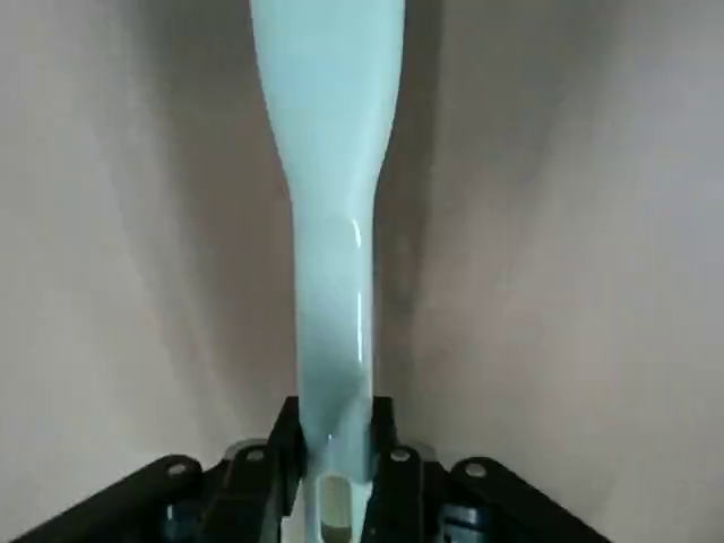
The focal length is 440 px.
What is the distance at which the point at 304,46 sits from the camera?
0.12 m

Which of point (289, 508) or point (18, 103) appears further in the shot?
point (18, 103)

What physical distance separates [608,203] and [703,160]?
0.133 ft

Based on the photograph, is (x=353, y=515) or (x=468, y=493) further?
(x=353, y=515)

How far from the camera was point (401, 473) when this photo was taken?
0.332 feet

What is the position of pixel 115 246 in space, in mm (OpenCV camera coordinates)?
(-125, -16, 220)

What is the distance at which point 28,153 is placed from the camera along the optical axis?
7.76 inches

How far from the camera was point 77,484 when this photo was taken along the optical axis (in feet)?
1.07

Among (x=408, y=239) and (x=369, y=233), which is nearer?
(x=369, y=233)

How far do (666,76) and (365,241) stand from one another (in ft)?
0.47

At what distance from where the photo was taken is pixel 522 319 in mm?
229

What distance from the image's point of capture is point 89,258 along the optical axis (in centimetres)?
22.4

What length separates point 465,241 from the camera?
20.8 centimetres

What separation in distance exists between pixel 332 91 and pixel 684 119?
155mm

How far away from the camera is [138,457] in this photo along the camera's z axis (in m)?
0.31

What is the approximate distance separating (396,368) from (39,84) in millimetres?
215

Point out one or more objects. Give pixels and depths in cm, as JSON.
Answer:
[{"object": "brush", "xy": [327, 226], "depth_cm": 12.8}]

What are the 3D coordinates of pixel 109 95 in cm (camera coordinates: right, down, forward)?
(-10.9, -7.8, 18.6)
